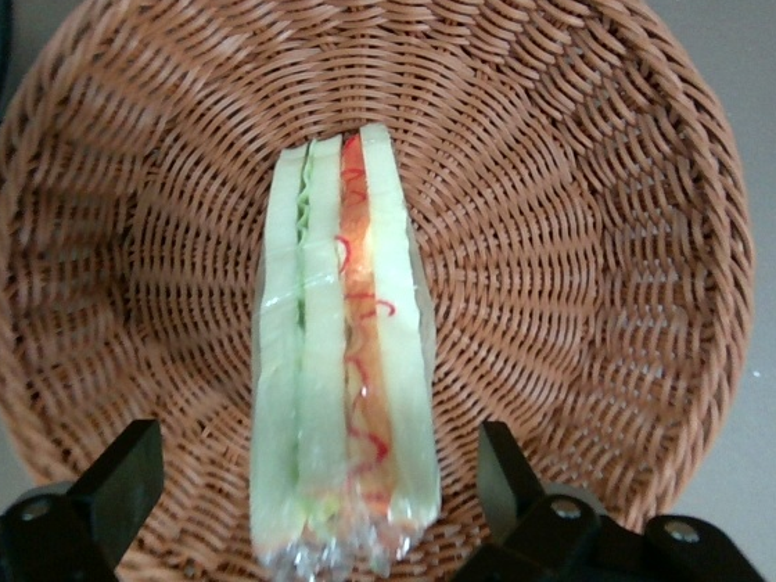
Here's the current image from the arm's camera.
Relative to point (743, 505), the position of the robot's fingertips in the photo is higher.
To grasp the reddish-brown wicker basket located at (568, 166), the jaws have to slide right.
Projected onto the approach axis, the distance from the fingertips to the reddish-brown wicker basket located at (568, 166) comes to 9.1 centimeters.
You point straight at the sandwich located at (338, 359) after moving 0.5 centimeters to the right and 2.4 centimeters up.
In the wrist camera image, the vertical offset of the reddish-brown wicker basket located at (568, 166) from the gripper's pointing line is 7.9 centimeters up.
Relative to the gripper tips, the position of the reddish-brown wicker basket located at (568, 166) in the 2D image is higher.
